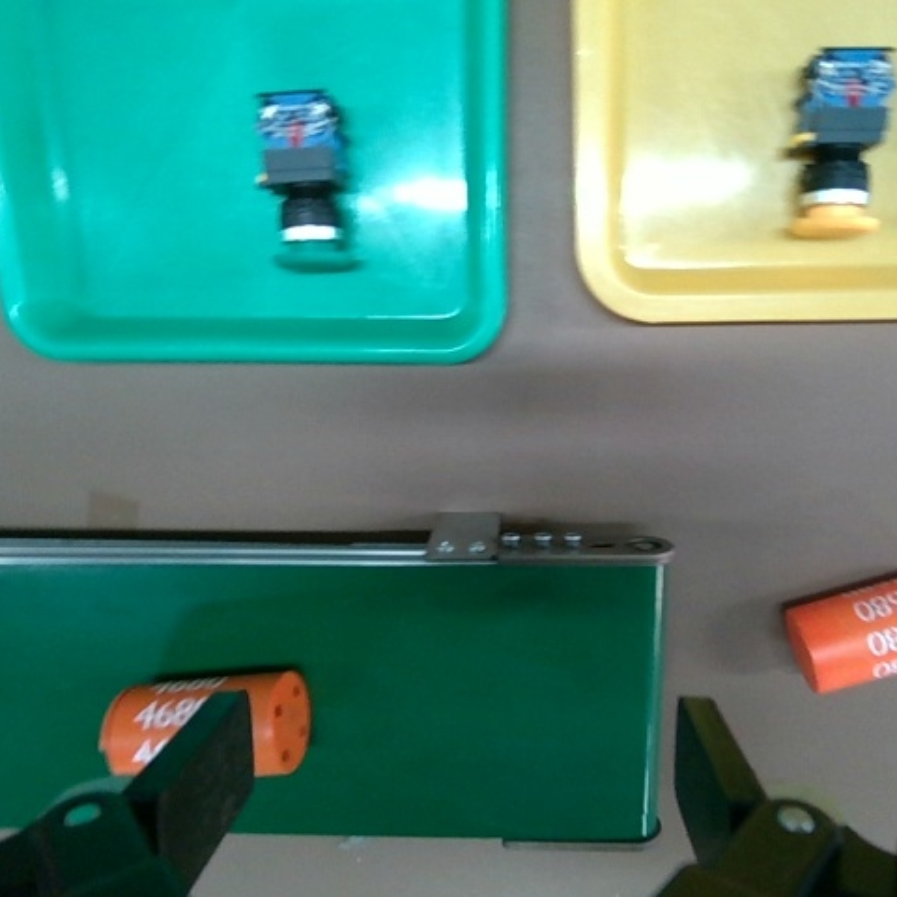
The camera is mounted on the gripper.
In the tool frame, the yellow tray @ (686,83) is offset from the fingertips by 4 inches right, 8 inches up and 8 inches forward.
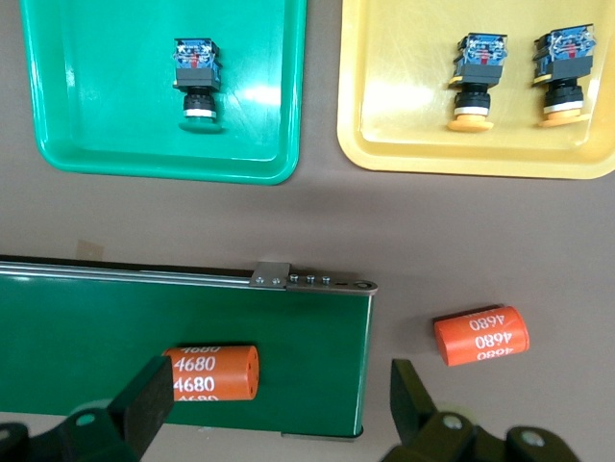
In the tool frame, the yellow tray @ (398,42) is offset from the fingertips by 4 inches right, 8 inches up and 8 inches forward.
